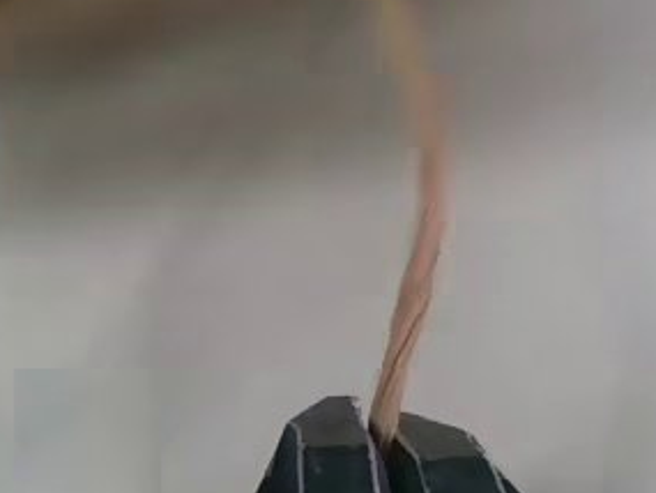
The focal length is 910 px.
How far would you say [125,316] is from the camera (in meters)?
0.16

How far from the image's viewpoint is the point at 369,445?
78mm

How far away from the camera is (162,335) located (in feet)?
0.50

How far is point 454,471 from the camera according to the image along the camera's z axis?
7.5 centimetres

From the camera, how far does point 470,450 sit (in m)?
0.08
